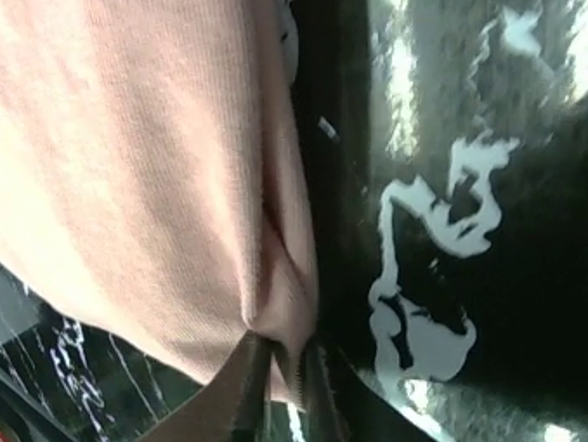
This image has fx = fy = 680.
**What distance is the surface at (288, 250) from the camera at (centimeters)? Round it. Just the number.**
13

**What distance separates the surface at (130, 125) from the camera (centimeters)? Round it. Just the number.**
14

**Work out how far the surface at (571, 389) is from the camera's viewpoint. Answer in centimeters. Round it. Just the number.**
10

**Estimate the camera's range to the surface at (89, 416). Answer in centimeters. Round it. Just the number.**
34

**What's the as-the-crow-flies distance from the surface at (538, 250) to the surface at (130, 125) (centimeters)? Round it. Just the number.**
8

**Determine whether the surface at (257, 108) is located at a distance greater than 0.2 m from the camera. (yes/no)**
No

